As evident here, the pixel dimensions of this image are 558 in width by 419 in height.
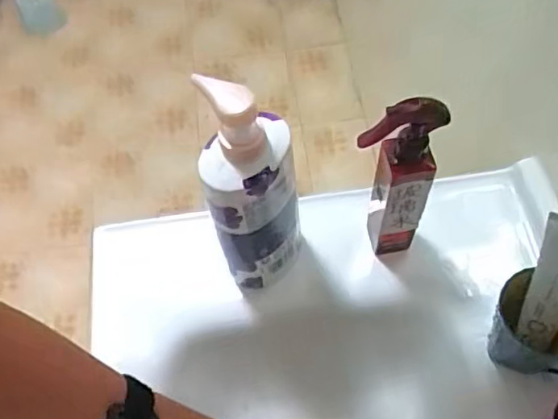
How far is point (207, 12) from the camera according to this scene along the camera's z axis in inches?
70.53

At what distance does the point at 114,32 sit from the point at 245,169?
4.943ft

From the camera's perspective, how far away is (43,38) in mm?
1741

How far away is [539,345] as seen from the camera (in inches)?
20.38

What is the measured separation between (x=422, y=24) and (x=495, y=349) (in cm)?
141.7

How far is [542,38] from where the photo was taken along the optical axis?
66.92 inches

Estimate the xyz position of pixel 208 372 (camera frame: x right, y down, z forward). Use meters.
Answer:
(-0.074, 0.170, 0.601)

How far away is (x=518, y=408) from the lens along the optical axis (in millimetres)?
545

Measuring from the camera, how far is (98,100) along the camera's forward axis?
1719 mm

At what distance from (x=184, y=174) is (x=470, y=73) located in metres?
0.958

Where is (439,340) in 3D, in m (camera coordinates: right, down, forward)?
(0.166, 0.136, 0.597)

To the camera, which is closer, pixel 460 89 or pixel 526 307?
pixel 526 307

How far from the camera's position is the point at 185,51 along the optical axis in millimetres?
1783

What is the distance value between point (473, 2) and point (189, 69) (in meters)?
0.862

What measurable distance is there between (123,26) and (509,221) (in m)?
1.486

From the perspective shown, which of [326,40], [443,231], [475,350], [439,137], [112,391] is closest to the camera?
[112,391]

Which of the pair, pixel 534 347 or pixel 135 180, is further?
pixel 135 180

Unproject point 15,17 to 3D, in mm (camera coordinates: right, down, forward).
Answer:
(-813, -594, 1781)

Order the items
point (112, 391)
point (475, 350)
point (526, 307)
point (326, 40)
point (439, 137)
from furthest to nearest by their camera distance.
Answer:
point (439, 137), point (326, 40), point (475, 350), point (526, 307), point (112, 391)

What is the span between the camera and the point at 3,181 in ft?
5.383

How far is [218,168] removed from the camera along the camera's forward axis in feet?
1.448

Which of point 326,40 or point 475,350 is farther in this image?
point 326,40

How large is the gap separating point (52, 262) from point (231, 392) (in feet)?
3.583
